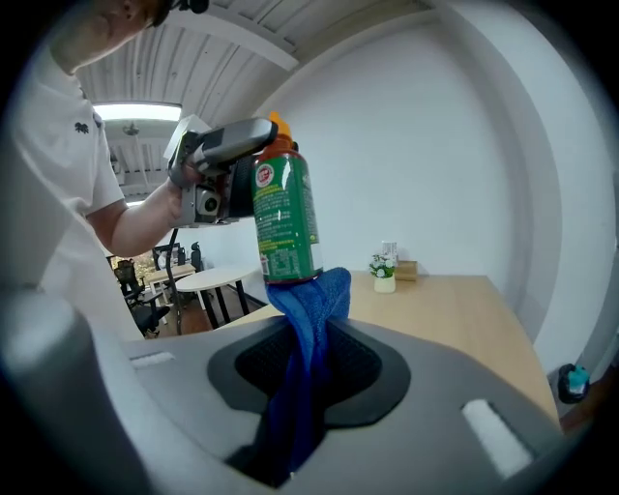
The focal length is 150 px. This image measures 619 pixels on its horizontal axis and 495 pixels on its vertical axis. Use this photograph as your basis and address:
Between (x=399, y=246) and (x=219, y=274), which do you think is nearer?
(x=399, y=246)

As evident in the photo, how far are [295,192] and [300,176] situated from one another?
0.01 m

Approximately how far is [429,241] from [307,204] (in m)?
0.88

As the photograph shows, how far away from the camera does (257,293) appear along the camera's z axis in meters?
2.22

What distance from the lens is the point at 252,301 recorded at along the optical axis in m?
2.40

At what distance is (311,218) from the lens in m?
0.11

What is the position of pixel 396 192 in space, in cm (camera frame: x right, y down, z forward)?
(49.7, -30.9, 75.9)

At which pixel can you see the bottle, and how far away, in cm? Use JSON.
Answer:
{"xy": [283, 218], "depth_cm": 10.0}

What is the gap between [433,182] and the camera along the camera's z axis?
615 millimetres

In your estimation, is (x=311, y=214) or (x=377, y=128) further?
(x=377, y=128)

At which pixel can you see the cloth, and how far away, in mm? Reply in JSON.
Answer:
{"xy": [308, 329], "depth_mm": 91}

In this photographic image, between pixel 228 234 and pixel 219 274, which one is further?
pixel 228 234

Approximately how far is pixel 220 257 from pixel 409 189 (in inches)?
138.90

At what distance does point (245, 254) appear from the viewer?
2.09m

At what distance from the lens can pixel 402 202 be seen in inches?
29.36

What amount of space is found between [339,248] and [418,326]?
2.463 feet

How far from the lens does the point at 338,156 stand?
943mm

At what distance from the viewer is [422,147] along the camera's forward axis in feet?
1.98

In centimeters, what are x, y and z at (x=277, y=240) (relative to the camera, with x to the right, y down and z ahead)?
(-2.4, -0.4, 10.1)
